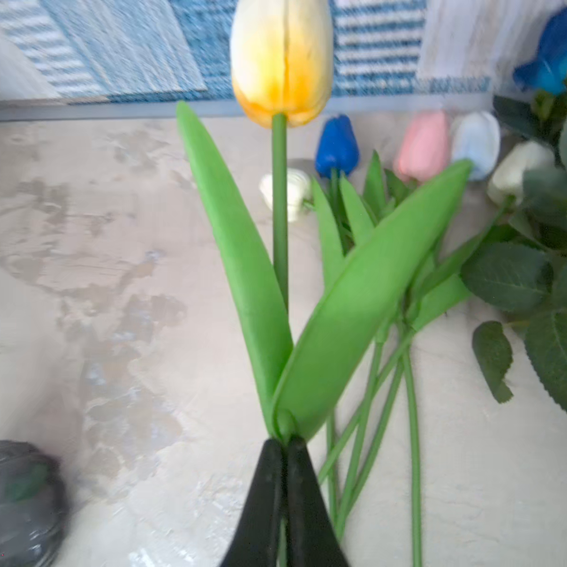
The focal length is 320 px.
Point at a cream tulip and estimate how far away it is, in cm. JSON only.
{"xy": [274, 75], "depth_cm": 9.6}
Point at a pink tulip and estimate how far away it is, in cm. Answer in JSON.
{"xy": [422, 158], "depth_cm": 21.4}
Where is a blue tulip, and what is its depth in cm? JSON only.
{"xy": [337, 150], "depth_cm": 23.4}
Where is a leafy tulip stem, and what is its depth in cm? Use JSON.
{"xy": [280, 123], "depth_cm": 9.9}
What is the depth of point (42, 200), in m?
0.34
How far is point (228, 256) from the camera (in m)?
0.08
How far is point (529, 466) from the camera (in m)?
0.18
